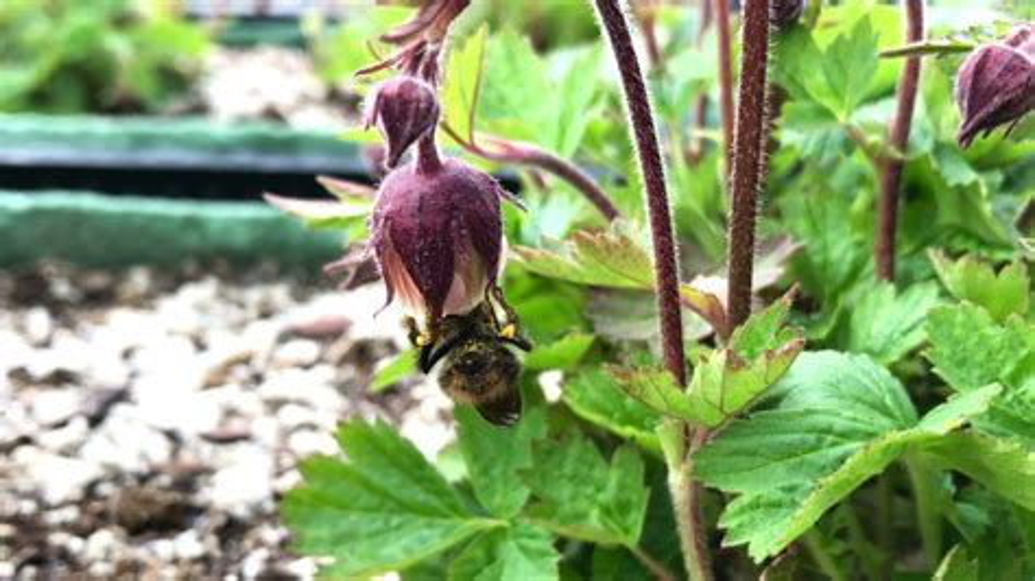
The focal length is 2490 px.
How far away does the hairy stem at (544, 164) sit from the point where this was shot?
approx. 32.3 centimeters
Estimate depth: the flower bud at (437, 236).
approx. 26.4 centimeters
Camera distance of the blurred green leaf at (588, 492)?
approx. 31.1 centimeters
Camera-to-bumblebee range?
approx. 27.3 centimeters
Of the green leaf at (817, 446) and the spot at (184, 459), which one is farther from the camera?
the spot at (184, 459)
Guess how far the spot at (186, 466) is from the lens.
approx. 41.3 centimeters
